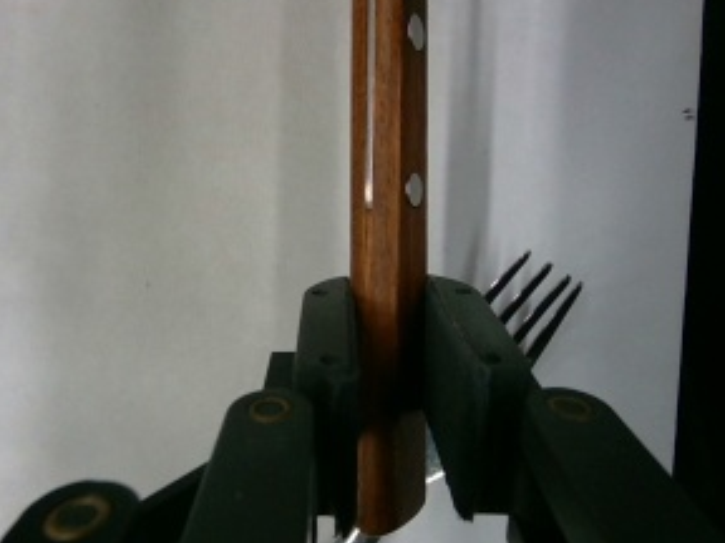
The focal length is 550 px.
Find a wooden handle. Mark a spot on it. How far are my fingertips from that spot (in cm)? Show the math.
Where the fingertips would meet: pixel (388, 321), depth ≈ 11.4 cm
Wooden handle: pixel (388, 139), depth ≈ 8.3 cm
Ahead = object depth - fingertip depth = 8.3 - 11.4 = -3.1 cm
Right of the fingertips ≈ -0.2 cm
Down from the fingertips ≈ -3.0 cm
Straight-line distance = √(ahead² + right² + down²) = √((-3.1)² + (-0.2)² + (-3.0)²) = 4.3 cm
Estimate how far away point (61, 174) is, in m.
0.163
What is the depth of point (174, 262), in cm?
15.7
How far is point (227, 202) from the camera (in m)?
0.154
